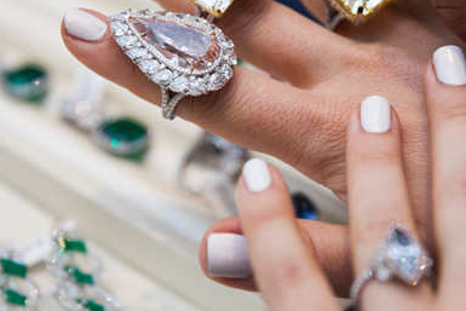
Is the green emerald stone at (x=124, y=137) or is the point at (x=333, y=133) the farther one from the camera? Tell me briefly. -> the green emerald stone at (x=124, y=137)
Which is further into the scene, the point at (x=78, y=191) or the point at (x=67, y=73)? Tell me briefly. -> The farther one is the point at (x=67, y=73).
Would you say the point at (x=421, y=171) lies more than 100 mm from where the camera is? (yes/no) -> yes
